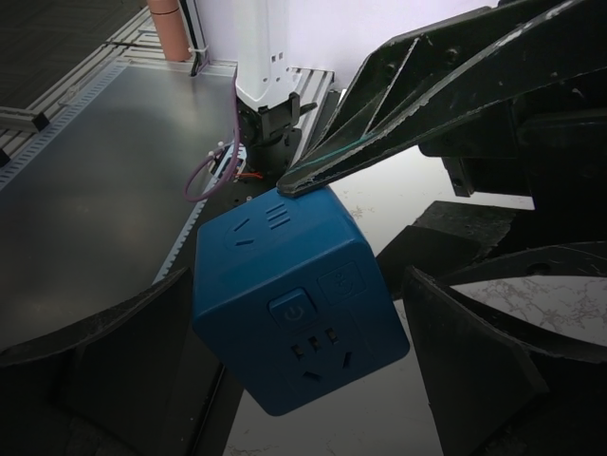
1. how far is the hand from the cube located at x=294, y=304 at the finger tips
38 millimeters
